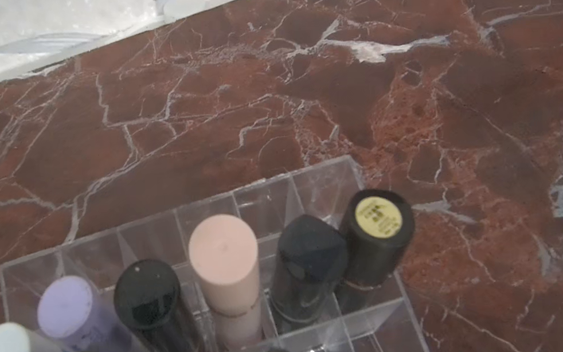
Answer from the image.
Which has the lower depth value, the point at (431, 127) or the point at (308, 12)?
point at (431, 127)
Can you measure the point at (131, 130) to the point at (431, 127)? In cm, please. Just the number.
19.4
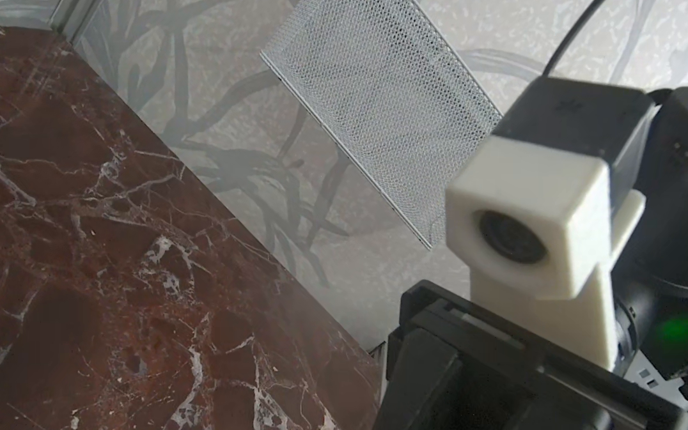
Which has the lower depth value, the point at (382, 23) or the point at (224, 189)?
point at (382, 23)
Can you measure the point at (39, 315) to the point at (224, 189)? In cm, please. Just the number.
43.5
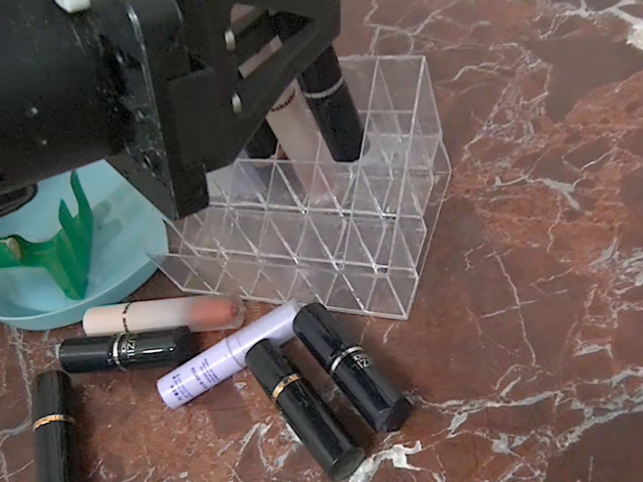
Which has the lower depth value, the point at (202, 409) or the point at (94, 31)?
point at (94, 31)
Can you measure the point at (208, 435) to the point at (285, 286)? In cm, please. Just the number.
8.5
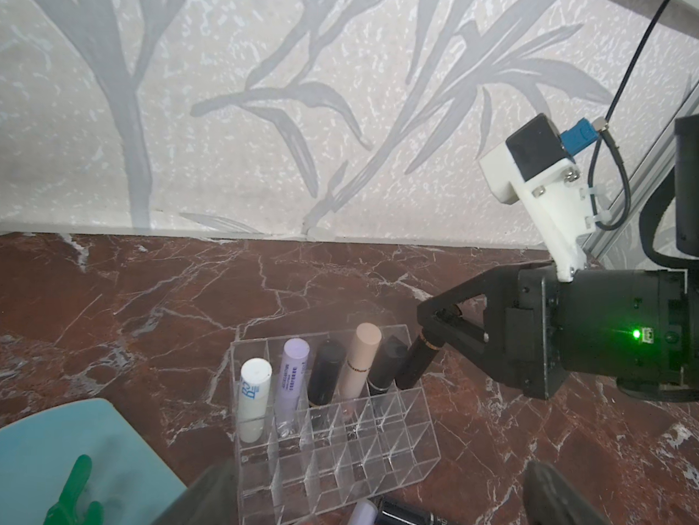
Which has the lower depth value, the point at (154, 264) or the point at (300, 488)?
point at (300, 488)
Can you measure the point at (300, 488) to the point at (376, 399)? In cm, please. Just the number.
8.1
